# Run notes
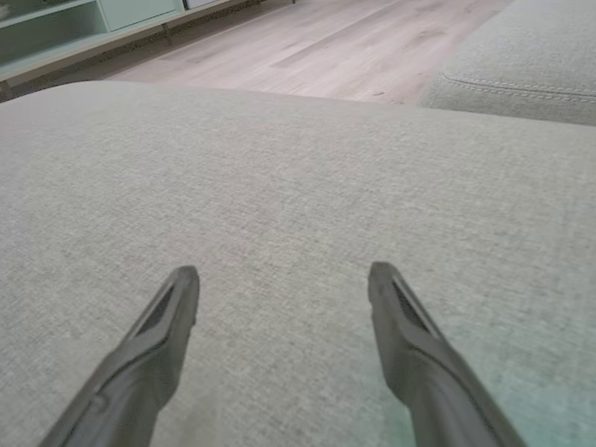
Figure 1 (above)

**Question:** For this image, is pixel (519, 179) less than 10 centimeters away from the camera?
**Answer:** no

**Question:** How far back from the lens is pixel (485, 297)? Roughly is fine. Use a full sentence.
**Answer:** In camera coordinates, pixel (485, 297) has a depth of 12 centimeters.

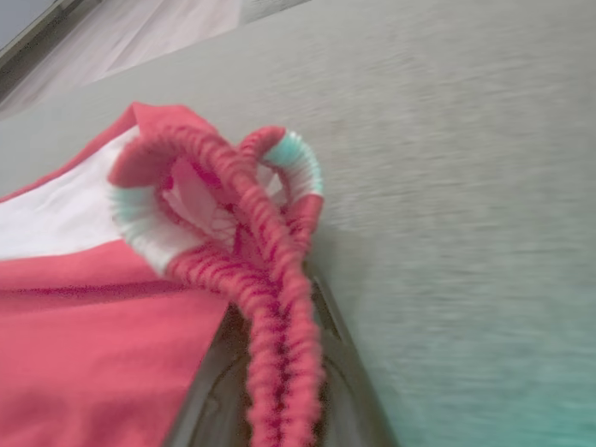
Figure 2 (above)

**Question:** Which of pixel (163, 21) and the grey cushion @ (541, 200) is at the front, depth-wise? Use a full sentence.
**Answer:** Pixel (163, 21) and the grey cushion @ (541, 200) differ in depth, and the closer of them is the grey cushion @ (541, 200).

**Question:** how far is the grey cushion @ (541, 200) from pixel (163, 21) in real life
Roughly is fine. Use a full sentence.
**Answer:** A straight line from pixel (163, 21) to the grey cushion @ (541, 200) would be 197 centimeters long.

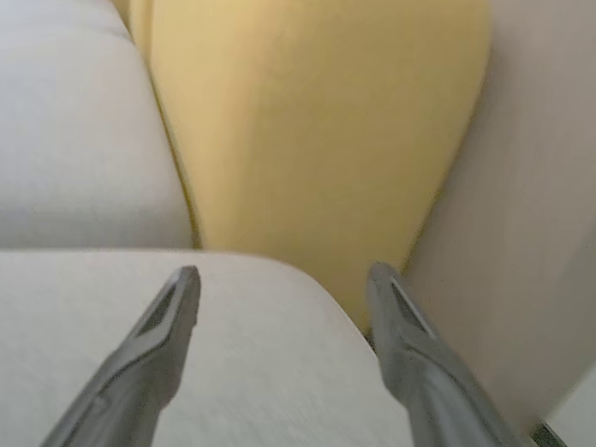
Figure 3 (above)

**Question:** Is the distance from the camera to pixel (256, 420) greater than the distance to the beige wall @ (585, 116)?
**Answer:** no

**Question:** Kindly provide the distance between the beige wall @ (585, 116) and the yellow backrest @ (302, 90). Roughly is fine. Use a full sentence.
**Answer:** The Euclidean distance from the beige wall @ (585, 116) to the yellow backrest @ (302, 90) measures 29 centimeters.

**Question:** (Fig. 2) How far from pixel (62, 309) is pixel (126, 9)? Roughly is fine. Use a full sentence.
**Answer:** Between pixel (126, 9) and pixel (62, 309), the distance is 253 centimeters.

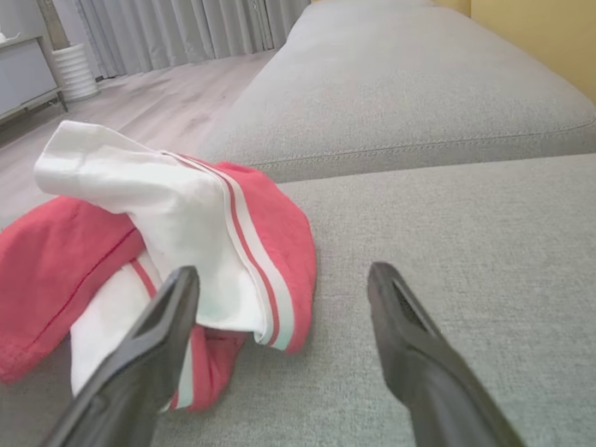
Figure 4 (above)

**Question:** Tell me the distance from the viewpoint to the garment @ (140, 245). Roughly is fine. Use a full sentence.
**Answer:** The camera is separated from the garment @ (140, 245) by 19 centimeters.

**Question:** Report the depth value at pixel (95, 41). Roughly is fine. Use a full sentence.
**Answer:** From where the picture was taken, pixel (95, 41) is about 362 centimeters away.

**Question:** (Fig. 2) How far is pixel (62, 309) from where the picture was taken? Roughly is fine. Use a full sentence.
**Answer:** As far as I can tell, pixel (62, 309) is 12 centimeters from the camera.

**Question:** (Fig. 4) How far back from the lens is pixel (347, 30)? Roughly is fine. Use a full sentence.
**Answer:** The distance between the lens and pixel (347, 30) is 110 centimeters.

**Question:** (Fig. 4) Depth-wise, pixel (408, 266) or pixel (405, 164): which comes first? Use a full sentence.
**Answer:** Checking pixel (408, 266) against pixel (405, 164), the one with less depth is pixel (408, 266).

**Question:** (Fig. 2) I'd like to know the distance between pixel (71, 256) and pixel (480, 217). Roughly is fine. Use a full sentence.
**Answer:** The estimated distance from pixel (480, 217) to pixel (71, 256) is 12 centimeters.

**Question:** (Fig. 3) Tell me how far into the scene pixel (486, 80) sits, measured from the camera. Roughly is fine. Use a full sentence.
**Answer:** From where the picture was taken, pixel (486, 80) is about 55 centimeters away.

